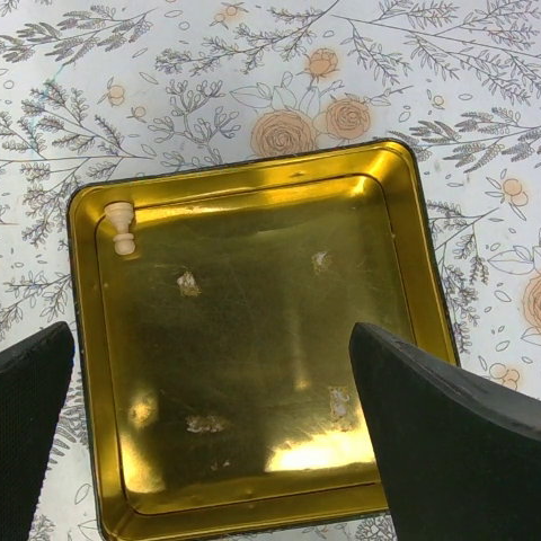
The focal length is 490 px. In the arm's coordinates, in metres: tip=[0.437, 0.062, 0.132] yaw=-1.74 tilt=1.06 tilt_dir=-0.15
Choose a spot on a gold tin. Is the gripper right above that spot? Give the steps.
Gold tin: at (282, 254)
Where the gripper would land: (224, 349)
Error right in the picture: about 0.033 m
Error up in the picture: about 0.053 m
Picture right, in the arm's axes = (cos(yaw), sin(yaw)) = (cos(-1.74), sin(-1.74)) = (-0.168, -0.986)
Picture up, in the arm's axes = (-sin(yaw), cos(yaw)) = (0.986, -0.168)
Move = error right * picture right + error up * picture up = 0.033 * (-0.168, -0.986) + 0.053 * (0.986, -0.168) = (0.047, -0.041) m
Goal = tip + move = (0.437, 0.062) + (0.047, -0.041) = (0.484, 0.021) m
Length of the move = sqrt(0.047^2 + (-0.041)^2) = 0.062 m
Lined up (within 0.02 m)? 0.062 >= 0.02, so no
